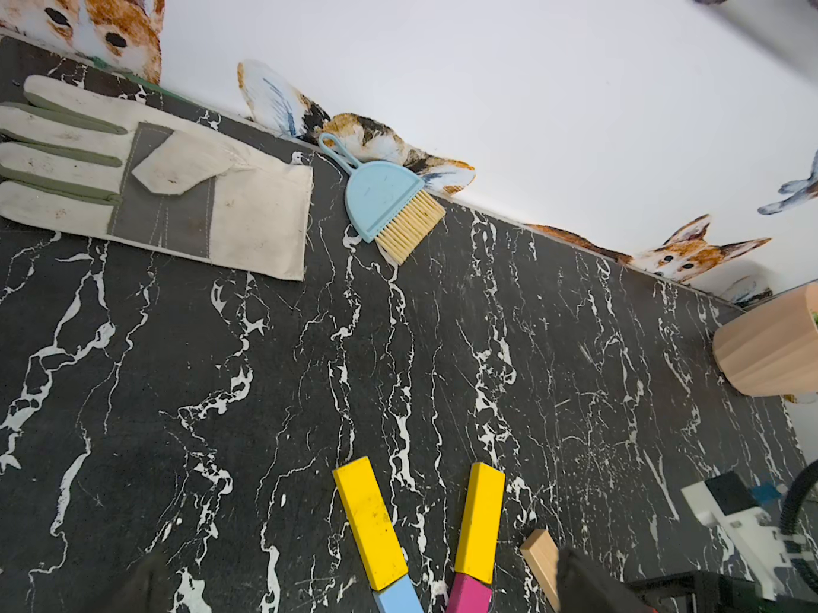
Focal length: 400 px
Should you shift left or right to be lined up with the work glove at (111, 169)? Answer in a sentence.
The answer is left.
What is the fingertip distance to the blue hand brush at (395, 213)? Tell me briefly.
15.5 in in a straight line.
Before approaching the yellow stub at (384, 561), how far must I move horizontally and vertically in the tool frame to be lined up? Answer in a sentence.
It's 0.6 in right and 7.4 in down in the gripper's frame.
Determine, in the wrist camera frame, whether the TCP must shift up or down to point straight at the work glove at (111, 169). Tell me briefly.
Up, in the camera frame.
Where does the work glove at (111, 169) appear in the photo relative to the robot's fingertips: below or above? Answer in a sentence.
The work glove at (111, 169) appears above the robot's fingertips in the photo.
